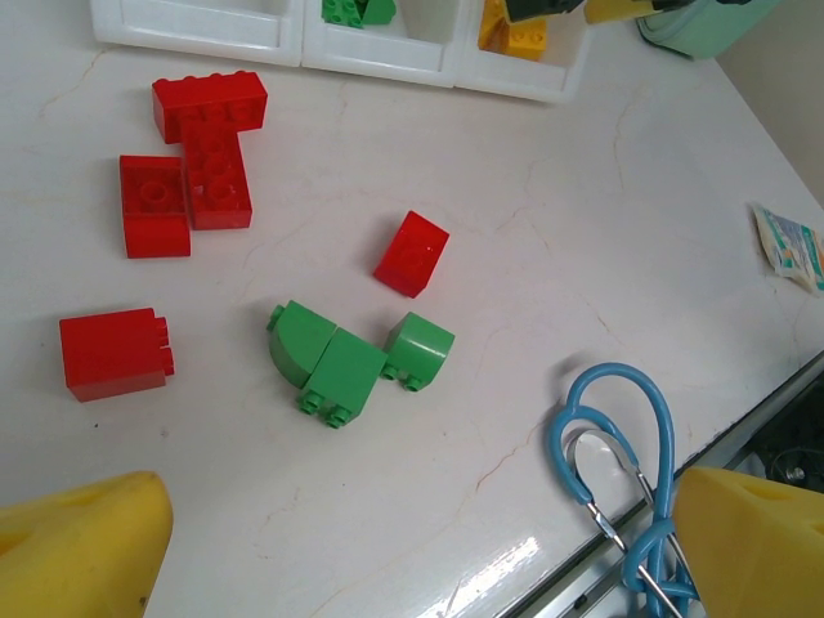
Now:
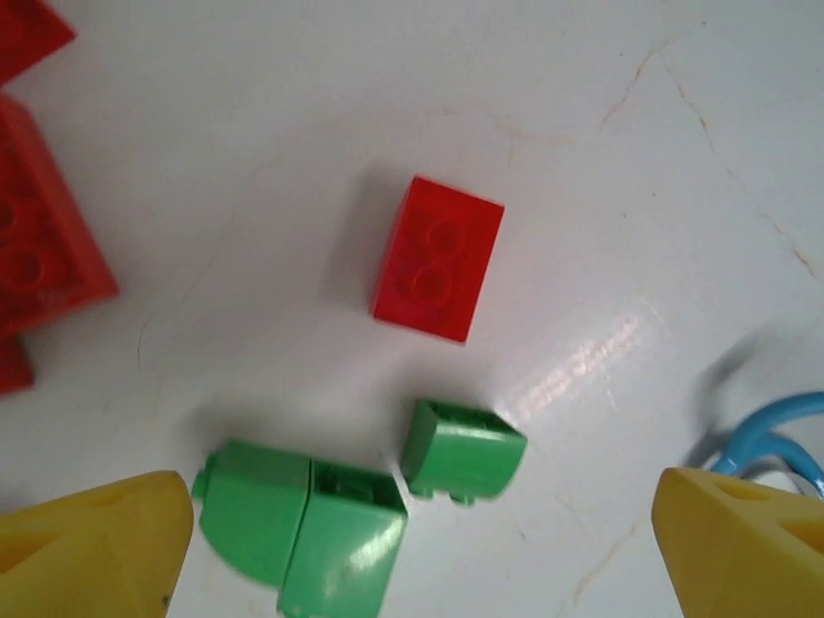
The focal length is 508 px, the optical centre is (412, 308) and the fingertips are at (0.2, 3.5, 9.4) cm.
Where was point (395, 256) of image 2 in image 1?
[394, 244]
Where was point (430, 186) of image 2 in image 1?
[416, 216]
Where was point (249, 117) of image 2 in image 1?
[329, 178]
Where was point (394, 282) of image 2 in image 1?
[392, 254]
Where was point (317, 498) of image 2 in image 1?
[341, 331]
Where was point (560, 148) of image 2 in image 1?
[475, 234]
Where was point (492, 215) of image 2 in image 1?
[443, 237]
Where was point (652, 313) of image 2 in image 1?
[523, 325]
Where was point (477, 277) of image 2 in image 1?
[432, 263]
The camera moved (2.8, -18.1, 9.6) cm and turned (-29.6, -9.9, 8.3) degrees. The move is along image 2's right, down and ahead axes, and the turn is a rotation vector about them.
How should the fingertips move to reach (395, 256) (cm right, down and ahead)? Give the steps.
Match in image 1: (394, 244)
Lens distortion: small
Without the rotation = (394, 244) rotated by (29.6, 9.9, -8.3) degrees = (456, -76)
Shift in y = -76 - 256 = -332 px
Pixels from centre = -76 - 308 = -384 px
Depth = (focal length · move down - pixels from centre · move ahead) / shift = (508 · (-18.1) - (-384) · 9.6) / (-332) = (-9194.8 - (-3686.4)) / (-332) = -5508.4 / (-332) = 16.6 cm
Right of the camera = (x - centre x) · depth / focal length = (395 - 412) · 16.6 / 508 = -0.6 cm
Down from the camera = (y - centre y) · depth / focal length = (256 - 308) · 16.6 / 508 = -1.7 cm
Offset = (right, down, depth) - fingertips = (-0.6, -1.7, 16.6) - (0.2, 3.5, 9.4) = (-0.8, -5.2, 7.2) cm
Would closing now pinch that exact spot? no
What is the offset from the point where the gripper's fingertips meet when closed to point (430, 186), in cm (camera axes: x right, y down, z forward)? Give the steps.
Match in image 1: (416, 216)
Lens distortion: small
Without the rotation = (416, 216) rotated by (29.6, 9.9, -8.3) degrees = (480, -128)
Shift in y = -128 - 186 = -314 px
Pixels from centre = -128 - 308 = -436 px
Depth = (focal length · move down - pixels from centre · move ahead) / shift = (508 · (-18.1) - (-436) · 9.6) / (-314) = (-9194.8 - (-4185.6)) / (-314) = -5009.2 / (-314) = 16.0 cm
Right of the camera = (x - centre x) · depth / focal length = (430 - 412) · 16.0 / 508 = 0.6 cm
Down from the camera = (y - centre y) · depth / focal length = (186 - 308) · 16.0 / 508 = -3.8 cm
Offset = (right, down, depth) - fingertips = (0.6, -3.8, 16.0) - (0.2, 3.5, 9.4) = (0.4, -7.3, 6.6) cm
Would closing now pinch that exact spot? no
